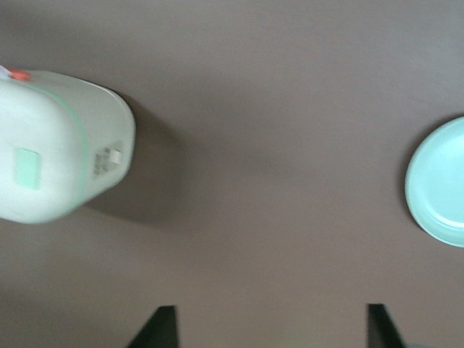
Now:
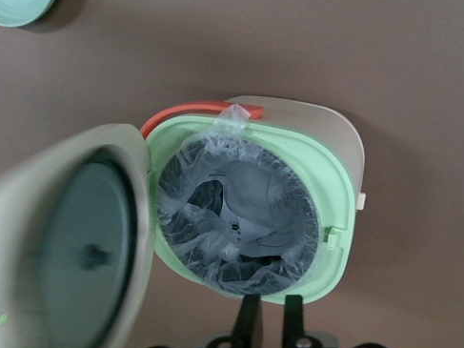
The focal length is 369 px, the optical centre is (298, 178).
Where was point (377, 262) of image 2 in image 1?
[150, 216]
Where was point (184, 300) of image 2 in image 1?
out of view
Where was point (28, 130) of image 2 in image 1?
out of view
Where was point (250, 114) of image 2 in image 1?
[12, 75]
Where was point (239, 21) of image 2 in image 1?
[48, 13]
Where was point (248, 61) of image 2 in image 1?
[54, 45]
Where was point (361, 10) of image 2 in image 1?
[138, 23]
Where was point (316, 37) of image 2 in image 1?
[106, 37]
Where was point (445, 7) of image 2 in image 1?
[192, 32]
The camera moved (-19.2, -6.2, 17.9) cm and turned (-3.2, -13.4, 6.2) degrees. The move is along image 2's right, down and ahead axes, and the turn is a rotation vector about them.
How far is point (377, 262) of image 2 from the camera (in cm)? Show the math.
Same point in image 1: (150, 216)
Lens distortion: small
With the camera's turn undone = (150, 216) rotated by (3.2, 13.4, -6.2) degrees = (247, 204)
Shift in x = 247 − 377 = -130 px
Pixels from centre = 247 − 298 = -51 px
Depth = (focal length × move right − pixels from centre × move ahead) ÷ shift = (369 × (-19.2) − (-51) × 17.9) ÷ (-130) = (-7084.8 − (-912.9)) ÷ (-130) = -6171.9 ÷ (-130) = 47.5 cm
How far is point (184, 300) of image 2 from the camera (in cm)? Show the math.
Same point in image 1: out of view, so can't triangulate
Depth by eye ≈ 58.5 cm
